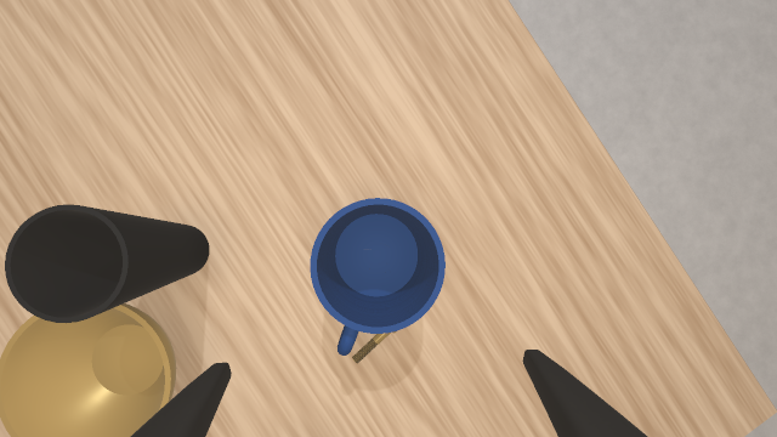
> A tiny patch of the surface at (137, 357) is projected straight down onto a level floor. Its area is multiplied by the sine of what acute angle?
Around 90°
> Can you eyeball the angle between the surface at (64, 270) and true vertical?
Around 5°
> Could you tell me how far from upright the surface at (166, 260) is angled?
Around 5°
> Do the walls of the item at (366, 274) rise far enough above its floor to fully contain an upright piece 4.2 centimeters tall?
Yes
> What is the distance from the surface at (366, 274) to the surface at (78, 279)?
Around 20.0 centimeters
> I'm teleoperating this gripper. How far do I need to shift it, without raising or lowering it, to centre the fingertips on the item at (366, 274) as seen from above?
Around 1.4 centimeters
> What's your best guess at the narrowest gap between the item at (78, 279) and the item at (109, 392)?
Around 1.5 centimeters
